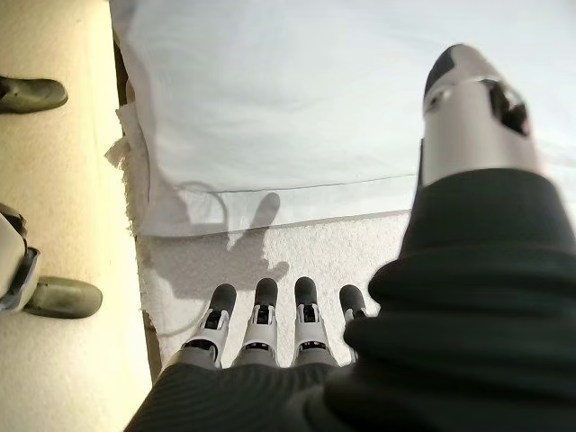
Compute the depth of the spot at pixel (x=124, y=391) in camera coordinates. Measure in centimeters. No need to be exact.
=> Roughly 44 centimeters
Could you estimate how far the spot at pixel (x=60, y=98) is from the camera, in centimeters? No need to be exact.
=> Roughly 49 centimeters
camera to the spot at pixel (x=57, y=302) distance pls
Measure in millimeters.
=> Roughly 427 millimeters
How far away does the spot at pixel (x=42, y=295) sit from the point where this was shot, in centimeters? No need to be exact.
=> Roughly 42 centimeters
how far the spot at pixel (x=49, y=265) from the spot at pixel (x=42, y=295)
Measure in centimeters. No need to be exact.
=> Roughly 5 centimeters
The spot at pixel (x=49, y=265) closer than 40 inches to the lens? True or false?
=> True
